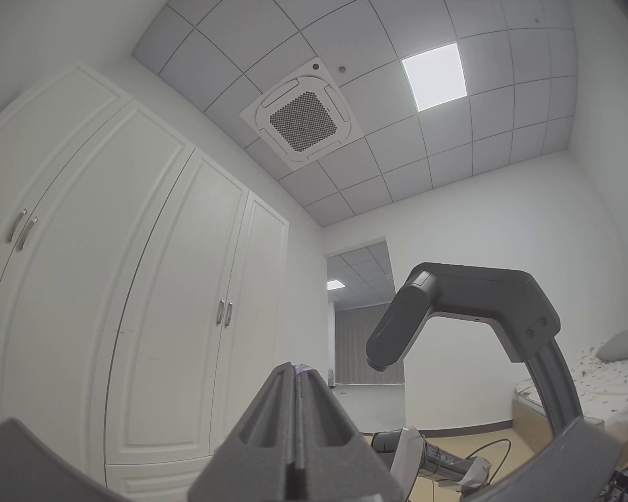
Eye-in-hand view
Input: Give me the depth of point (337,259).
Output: Approximately 435.7 centimeters
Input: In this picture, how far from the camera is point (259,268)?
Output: Approximately 108.6 centimeters
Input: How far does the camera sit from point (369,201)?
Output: Approximately 287.8 centimeters
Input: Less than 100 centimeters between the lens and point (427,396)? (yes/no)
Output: No
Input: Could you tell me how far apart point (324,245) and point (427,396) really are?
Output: Approximately 249.2 centimeters
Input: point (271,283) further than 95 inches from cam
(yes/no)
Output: No
